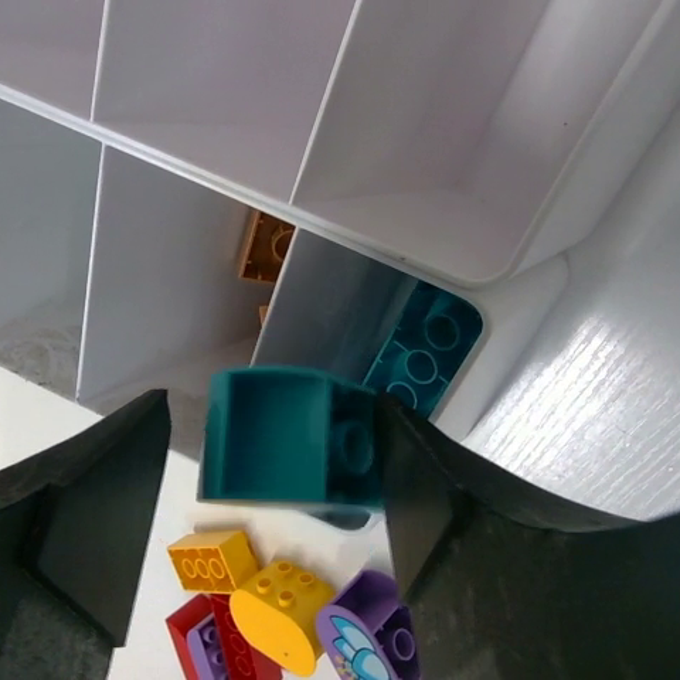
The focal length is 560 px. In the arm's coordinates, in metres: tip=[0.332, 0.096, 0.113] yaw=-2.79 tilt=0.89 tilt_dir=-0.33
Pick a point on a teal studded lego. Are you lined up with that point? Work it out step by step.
Teal studded lego: at (289, 431)
Where the gripper would land if lowered straight down: (269, 407)
Offset right in the picture: about 0.016 m
Offset up in the picture: about 0.003 m
Picture right, in the arm's axes = (cos(yaw), sin(yaw)) = (cos(-2.79), sin(-2.79)) = (-0.939, -0.344)
Picture up, in the arm's axes = (-sin(yaw), cos(yaw)) = (0.344, -0.939)
Move = offset right * picture right + offset up * picture up = 0.016 * (-0.939, -0.344) + 0.003 * (0.344, -0.939) = (-0.014, -0.008) m
Goal = tip + move = (0.332, 0.096) + (-0.014, -0.008) = (0.318, 0.088) m
Distance to move = sqrt((-0.014)^2 + (-0.008)^2) = 0.016 m
Lined up (within 0.02 m)? 0.016 < 0.02, so yes
